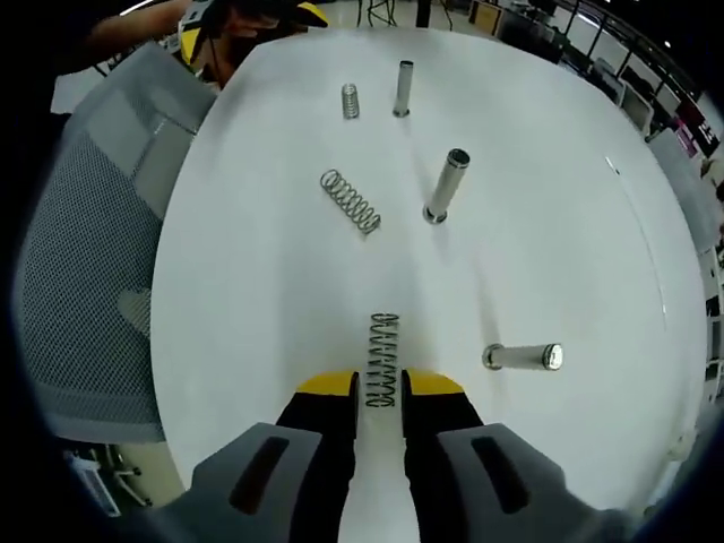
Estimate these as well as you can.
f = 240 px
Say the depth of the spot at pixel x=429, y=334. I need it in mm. Close to 129 millimetres.
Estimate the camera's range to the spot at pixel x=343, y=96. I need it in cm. The spot at pixel x=343, y=96 sits about 20.1 centimetres away.
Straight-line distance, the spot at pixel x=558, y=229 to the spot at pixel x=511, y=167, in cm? Somewhere around 6.8 centimetres.
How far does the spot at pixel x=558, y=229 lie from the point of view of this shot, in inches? Around 6.1 inches.
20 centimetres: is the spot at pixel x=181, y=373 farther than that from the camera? Nope.
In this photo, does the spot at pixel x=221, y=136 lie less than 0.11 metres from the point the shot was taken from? Nope.
